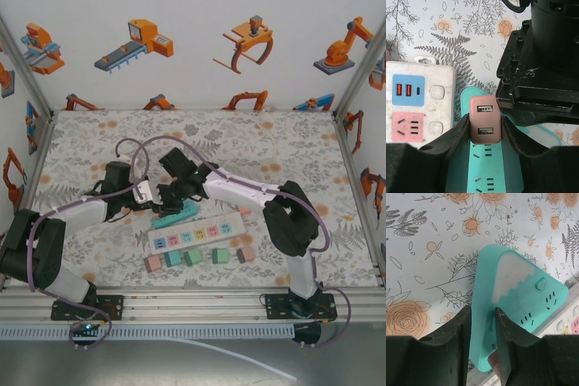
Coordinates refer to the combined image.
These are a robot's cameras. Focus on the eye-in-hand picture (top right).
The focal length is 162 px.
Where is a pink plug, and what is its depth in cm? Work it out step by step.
Location: (485, 119)
Endpoints: (483, 95), (486, 144)
Apparent size = sqrt((486 - 483)^2 + (144 - 95)^2) = 49 px
True size: about 3.9 cm
Depth = focal length * true size / apparent size = 162 * 3.9 / 49 = 12.9 cm
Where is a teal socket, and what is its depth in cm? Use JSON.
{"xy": [491, 177], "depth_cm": 19.2}
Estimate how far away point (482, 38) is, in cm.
21.5
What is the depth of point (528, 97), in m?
0.099
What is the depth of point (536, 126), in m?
0.187
